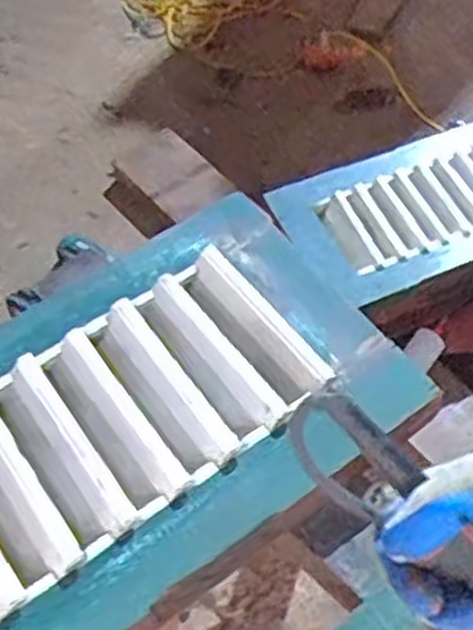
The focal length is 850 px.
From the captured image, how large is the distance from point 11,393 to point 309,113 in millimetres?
1622

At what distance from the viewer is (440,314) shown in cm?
141.3

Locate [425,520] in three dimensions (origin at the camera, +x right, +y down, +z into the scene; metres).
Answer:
(0.085, 0.092, 0.375)

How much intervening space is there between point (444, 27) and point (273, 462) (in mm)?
1807

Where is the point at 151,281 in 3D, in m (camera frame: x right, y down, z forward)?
(-0.068, -0.029, 0.730)

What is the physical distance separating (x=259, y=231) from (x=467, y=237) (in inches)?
28.47

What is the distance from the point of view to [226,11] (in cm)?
215.8

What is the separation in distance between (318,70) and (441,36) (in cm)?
41.8

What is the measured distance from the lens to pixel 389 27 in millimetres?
2072

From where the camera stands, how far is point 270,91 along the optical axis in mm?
2160

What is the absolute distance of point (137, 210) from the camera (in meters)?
1.845

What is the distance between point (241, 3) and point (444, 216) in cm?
104.9

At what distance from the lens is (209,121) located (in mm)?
2095

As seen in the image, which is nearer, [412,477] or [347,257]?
[412,477]

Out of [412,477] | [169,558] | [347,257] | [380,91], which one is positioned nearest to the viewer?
[412,477]

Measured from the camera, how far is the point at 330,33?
202.7cm

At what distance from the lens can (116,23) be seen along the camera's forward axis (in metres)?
2.291

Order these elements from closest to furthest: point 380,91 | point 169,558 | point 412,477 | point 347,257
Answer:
1. point 412,477
2. point 169,558
3. point 347,257
4. point 380,91

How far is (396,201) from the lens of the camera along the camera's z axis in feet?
4.775

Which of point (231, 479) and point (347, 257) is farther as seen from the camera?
point (347, 257)

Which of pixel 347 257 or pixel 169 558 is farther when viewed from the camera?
pixel 347 257

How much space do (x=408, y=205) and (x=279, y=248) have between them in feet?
2.470

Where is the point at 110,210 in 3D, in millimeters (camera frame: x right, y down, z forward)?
(-259, -224, 1865)
